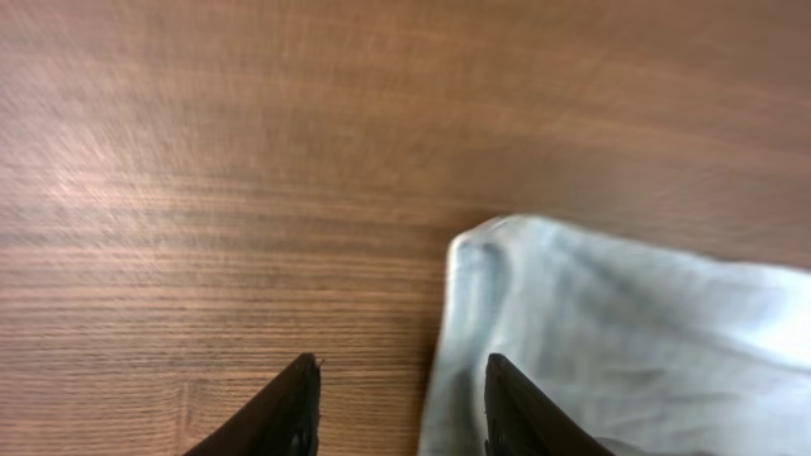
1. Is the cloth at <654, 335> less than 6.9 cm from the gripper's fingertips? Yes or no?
no
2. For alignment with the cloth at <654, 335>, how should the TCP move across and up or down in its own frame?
right by 10.7 cm, down by 4.6 cm
